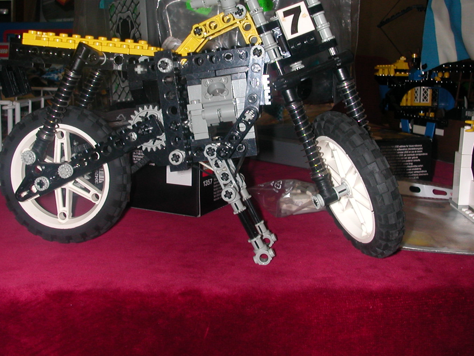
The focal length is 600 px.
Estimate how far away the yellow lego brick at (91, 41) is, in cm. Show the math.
Edge pixels: (22, 37), (161, 49)
Physical size ≈ 8.2 cm
Apparent size = sqrt((161 - 22)^2 + (49 - 37)^2) = 140 px
Distance from the camera = focal length * physical size / apparent size = 600 * 8.2 / 140 = 35.1 cm
